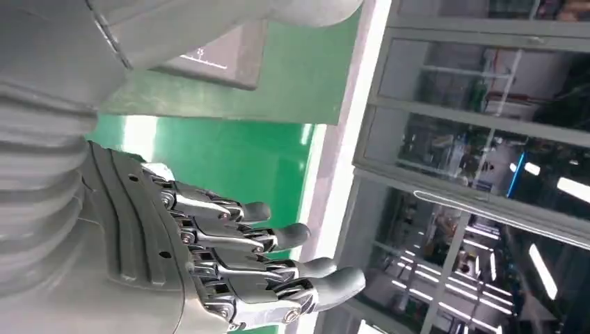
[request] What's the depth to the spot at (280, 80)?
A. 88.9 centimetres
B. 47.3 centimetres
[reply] B
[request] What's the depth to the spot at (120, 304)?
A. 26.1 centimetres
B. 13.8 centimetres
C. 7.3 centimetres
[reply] C
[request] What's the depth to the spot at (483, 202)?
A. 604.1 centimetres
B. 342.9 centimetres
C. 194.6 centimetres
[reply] C
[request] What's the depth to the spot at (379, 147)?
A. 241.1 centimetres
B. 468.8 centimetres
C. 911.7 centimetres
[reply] A
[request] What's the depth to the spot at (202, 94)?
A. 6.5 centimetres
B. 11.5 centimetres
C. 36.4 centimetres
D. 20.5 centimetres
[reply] C
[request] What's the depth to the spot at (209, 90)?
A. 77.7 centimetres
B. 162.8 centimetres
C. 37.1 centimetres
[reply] C
